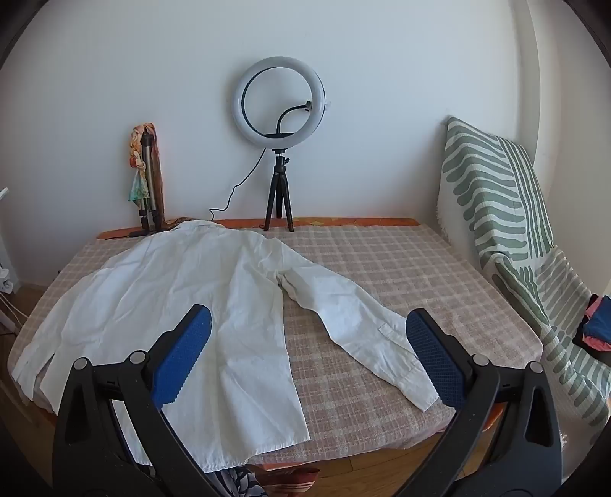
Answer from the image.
Looking at this photo, what's the depth of pixel [369, 230]?
Answer: 68.9cm.
Looking at this photo, what's the depth of pixel [375, 90]?
Answer: 59.0cm.
Looking at this photo, what's the depth of pixel [492, 157]?
Answer: 61.0cm.
